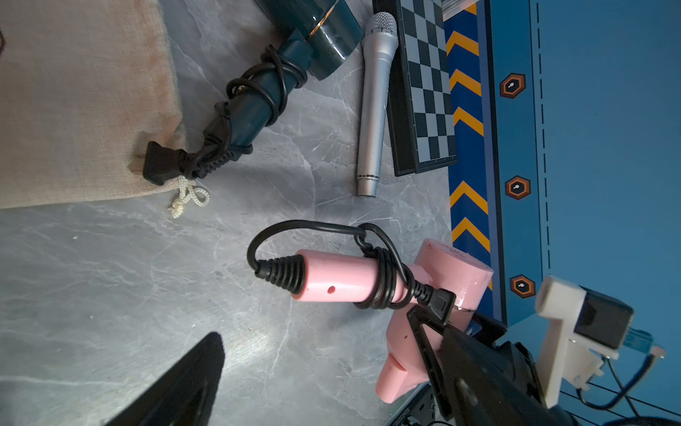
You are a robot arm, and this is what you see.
the pink hair dryer forward distance from tips along the approach axis: 6 centimeters
